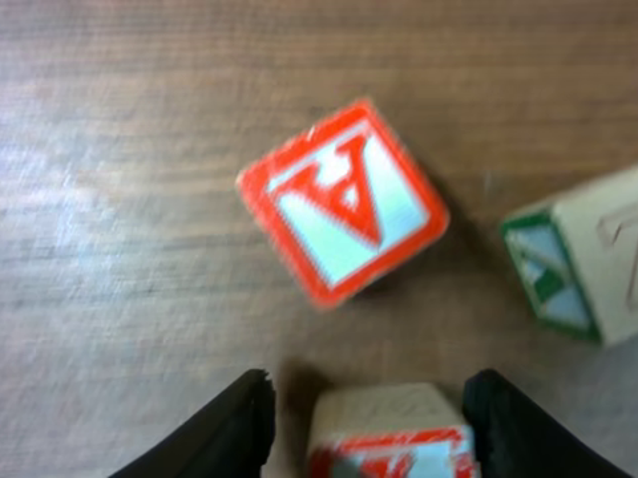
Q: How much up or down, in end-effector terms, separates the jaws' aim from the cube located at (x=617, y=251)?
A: 3.4 centimetres up
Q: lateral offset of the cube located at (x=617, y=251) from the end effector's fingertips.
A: 4.7 centimetres to the right
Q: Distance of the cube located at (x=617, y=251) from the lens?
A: 8.3 centimetres
